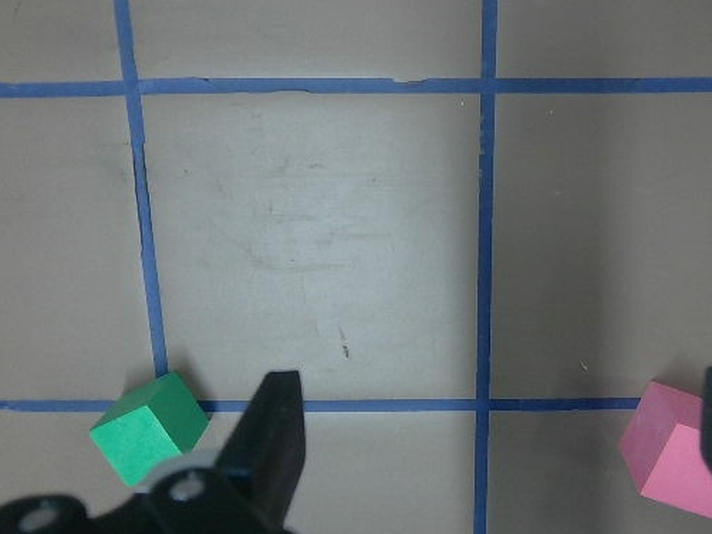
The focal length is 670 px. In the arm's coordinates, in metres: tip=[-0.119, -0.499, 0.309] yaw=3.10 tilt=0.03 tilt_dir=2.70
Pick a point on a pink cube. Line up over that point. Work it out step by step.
Pink cube: pixel (661, 440)
Going straight down, the gripper lands at: (467, 182)
Gap right in the image ≈ 0.128 m
Gap up in the image ≈ -0.174 m
Image right, in the arm's axes = (cos(yaw), sin(yaw)) = (cos(3.10), sin(3.10)) = (-0.999, 0.042)
Image up, in the arm's axes = (-sin(yaw), cos(yaw)) = (-0.042, -0.999)
Move = gap right * image right + gap up * image up = 0.128 * (-0.999, 0.042) + (-0.174) * (-0.042, -0.999) = (-0.121, 0.179) m
Goal = tip + move = (-0.119, -0.499) + (-0.121, 0.179) = (-0.240, -0.320) m
Distance to move = sqrt((-0.121)^2 + 0.179^2) = 0.216 m
Lined up before the move (within 0.02 m)? 0.216 >= 0.02, so no
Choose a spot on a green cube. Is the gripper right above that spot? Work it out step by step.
Green cube: pixel (155, 422)
Going straight down, the gripper lands at: (467, 182)
Gap right in the image ≈ -0.215 m
Gap up in the image ≈ -0.155 m
Image right, in the arm's axes = (cos(yaw), sin(yaw)) = (cos(3.10), sin(3.10)) = (-0.999, 0.042)
Image up, in the arm's axes = (-sin(yaw), cos(yaw)) = (-0.042, -0.999)
Move = gap right * image right + gap up * image up = -0.215 * (-0.999, 0.042) + (-0.155) * (-0.042, -0.999) = (0.221, 0.146) m
Goal = tip + move = (-0.119, -0.499) + (0.221, 0.146) = (0.102, -0.353) m
Distance to move = sqrt(0.221^2 + 0.146^2) = 0.265 m
Lined up (within 0.02 m)? 0.265 >= 0.02, so no
